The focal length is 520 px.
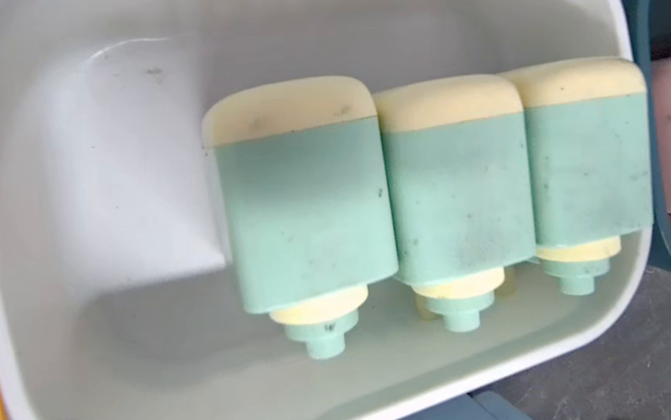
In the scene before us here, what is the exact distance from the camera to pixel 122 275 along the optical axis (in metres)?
0.218

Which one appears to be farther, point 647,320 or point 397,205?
point 647,320

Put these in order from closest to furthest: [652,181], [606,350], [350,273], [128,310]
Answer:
[350,273] < [652,181] < [128,310] < [606,350]

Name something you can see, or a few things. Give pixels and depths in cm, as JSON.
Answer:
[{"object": "white tray", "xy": [76, 51], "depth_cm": 19.8}]

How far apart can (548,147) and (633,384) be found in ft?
0.638

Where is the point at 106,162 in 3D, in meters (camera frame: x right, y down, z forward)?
(-0.094, -0.019, 0.212)

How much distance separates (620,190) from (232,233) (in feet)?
0.468

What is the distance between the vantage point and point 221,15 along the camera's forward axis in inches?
8.16

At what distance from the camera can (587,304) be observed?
0.720 feet

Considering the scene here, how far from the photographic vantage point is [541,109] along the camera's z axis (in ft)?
0.597

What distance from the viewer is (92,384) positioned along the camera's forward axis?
7.69 inches

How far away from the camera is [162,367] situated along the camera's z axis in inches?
8.87

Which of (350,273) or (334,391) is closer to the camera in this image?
(350,273)

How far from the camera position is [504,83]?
179 mm

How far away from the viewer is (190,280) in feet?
0.742

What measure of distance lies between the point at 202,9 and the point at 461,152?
113 mm

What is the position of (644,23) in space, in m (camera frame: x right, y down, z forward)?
(0.131, -0.074, 0.212)

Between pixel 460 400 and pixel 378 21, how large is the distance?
0.167m
